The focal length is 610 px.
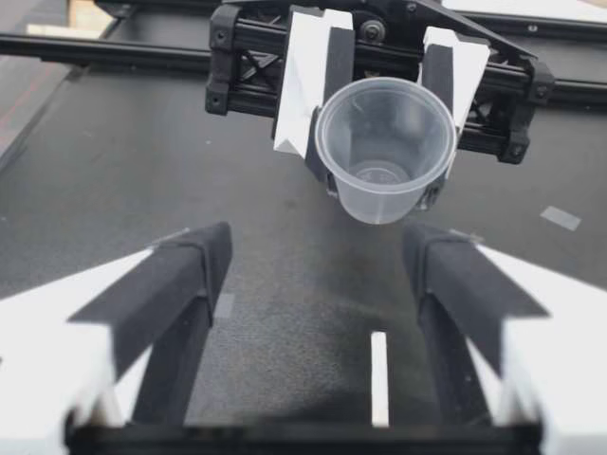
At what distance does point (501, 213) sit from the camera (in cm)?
49.3

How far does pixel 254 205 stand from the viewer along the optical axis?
1.587ft

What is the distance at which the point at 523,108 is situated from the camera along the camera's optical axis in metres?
0.27

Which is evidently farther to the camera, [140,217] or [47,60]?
[47,60]

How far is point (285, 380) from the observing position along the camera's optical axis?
35.6cm

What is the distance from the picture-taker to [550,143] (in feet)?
1.91

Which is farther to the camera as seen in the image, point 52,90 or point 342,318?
point 52,90

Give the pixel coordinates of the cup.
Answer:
(383, 146)

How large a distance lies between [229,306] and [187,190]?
13.6 centimetres

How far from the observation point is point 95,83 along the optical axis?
626 millimetres

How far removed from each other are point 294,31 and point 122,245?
0.25 metres

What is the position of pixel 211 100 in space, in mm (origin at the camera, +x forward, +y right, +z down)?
(266, -39, -60)

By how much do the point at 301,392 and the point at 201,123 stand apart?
1.036 feet

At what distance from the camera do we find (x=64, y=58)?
2.133 feet

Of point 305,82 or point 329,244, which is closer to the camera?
point 305,82

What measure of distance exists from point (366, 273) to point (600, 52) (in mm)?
528

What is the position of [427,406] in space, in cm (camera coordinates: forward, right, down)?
(34.6, 7.3, 9.8)

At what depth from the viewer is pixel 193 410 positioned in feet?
1.10
